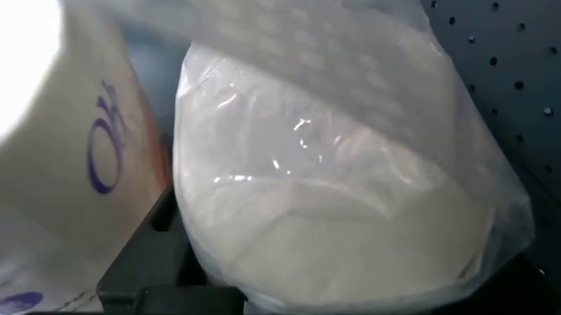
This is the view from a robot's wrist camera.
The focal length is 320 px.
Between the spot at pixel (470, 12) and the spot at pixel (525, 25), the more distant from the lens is the spot at pixel (470, 12).
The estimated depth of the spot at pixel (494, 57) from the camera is 0.211 m.
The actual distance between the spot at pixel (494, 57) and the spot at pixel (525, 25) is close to 0.026 m.
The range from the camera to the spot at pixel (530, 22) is 0.186 m.
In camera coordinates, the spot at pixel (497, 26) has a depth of 0.203 m.
